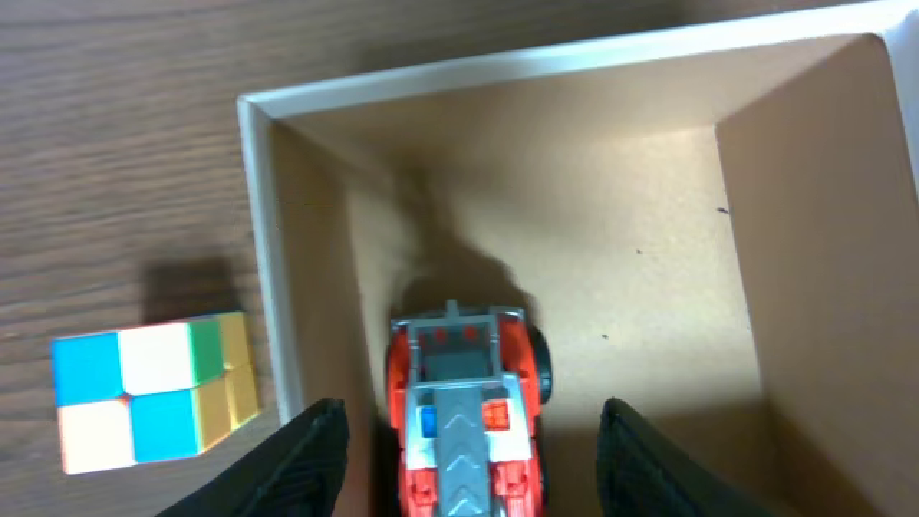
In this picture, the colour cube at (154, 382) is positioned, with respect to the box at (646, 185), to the left.
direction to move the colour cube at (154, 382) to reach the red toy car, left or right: right
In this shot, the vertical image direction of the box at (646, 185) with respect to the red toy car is up.
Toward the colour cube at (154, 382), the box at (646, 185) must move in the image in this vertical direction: down.
